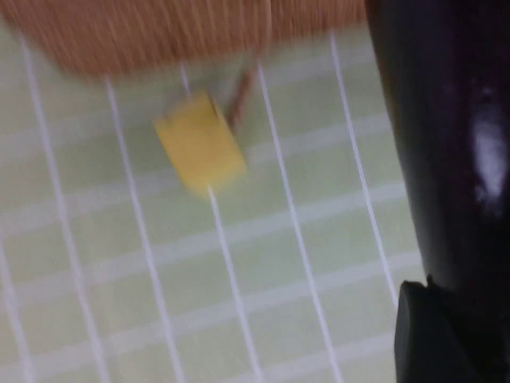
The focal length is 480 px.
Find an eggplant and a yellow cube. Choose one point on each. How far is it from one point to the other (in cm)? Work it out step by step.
Eggplant: at (499, 67), depth ≈ 7.2 cm
Yellow cube: at (194, 133), depth ≈ 25.6 cm
Offset in the image plane ≈ 9.1 cm
Depth offset = 25.6 - 7.2 = 18.4 cm
Distance = sqrt(offset in the image plane^2 + depth offset^2) = sqrt(9.1^2 + 18.4^2) = 20.5 cm
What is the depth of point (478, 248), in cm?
8.3
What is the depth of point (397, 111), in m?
0.09
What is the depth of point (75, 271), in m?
0.28
